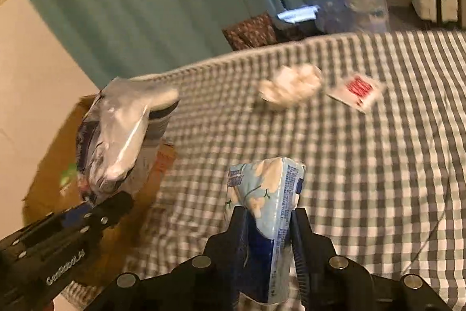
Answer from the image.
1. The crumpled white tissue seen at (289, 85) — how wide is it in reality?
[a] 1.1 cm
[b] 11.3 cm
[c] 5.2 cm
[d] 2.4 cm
c
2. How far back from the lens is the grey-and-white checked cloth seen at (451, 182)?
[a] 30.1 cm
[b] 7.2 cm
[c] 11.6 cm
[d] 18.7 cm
d
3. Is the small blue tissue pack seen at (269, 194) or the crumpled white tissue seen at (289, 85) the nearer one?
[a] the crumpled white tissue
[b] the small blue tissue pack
b
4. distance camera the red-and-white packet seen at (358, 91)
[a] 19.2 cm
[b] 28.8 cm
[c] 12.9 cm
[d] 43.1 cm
b
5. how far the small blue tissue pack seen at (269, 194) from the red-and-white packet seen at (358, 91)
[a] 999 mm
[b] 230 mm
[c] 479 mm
b
